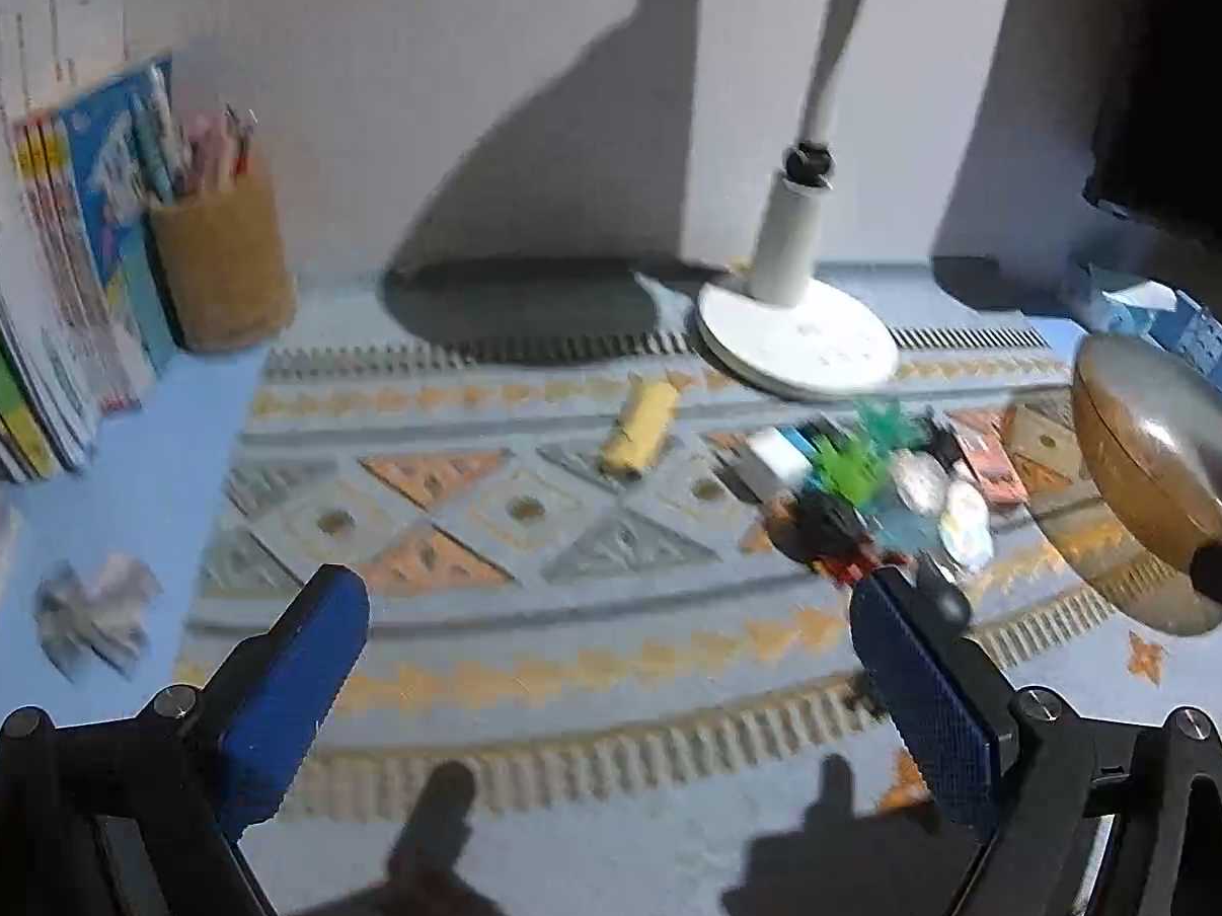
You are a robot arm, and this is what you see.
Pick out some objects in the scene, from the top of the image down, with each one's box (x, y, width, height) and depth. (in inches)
1. brown pen holder: [149, 156, 147, 197], 14.5 in
2. yellow block: [600, 379, 79, 94], 14.4 in
3. green plastic toy: [856, 400, 71, 59], 13.0 in
4. green plastic toy: [814, 437, 73, 71], 12.7 in

